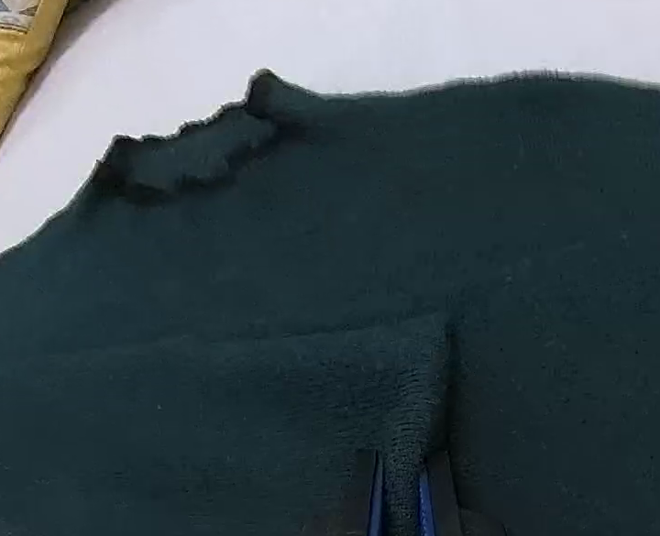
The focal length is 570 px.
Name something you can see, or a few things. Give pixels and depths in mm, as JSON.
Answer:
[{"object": "dark green knit sweater", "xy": [644, 306], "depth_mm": 130}]

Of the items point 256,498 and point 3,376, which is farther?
point 3,376

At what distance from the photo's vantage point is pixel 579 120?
0.181m

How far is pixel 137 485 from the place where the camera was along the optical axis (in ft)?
0.543

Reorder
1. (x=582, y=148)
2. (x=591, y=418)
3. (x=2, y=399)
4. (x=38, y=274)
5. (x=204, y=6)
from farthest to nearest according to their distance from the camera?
1. (x=204, y=6)
2. (x=38, y=274)
3. (x=2, y=399)
4. (x=582, y=148)
5. (x=591, y=418)

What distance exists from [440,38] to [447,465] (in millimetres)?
182

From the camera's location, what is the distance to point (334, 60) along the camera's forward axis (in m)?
0.257

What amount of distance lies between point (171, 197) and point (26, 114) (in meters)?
0.309

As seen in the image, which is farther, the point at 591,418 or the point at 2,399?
the point at 2,399

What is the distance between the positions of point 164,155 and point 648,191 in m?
0.211

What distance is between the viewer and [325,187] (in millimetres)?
213

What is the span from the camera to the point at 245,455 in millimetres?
155

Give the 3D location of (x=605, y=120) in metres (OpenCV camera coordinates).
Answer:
(0.092, -0.053, 0.177)

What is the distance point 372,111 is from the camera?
0.727 ft

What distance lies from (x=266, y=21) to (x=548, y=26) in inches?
6.89

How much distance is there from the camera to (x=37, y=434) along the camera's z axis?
0.655 ft

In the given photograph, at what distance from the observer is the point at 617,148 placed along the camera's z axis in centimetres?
16.9

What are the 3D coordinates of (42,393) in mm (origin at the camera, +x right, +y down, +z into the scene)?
(-119, 47, 210)
